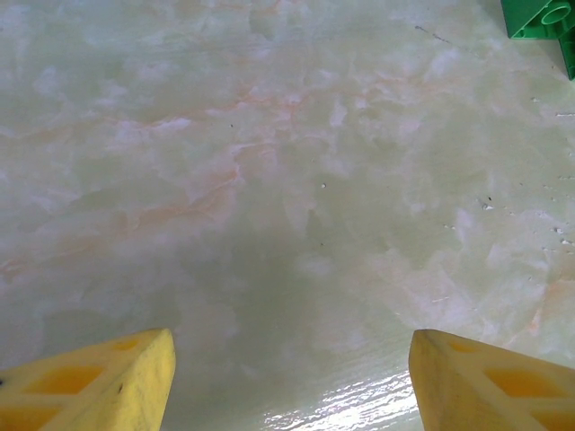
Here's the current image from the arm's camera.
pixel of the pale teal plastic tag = Not visible.
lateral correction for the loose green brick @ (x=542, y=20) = Right.
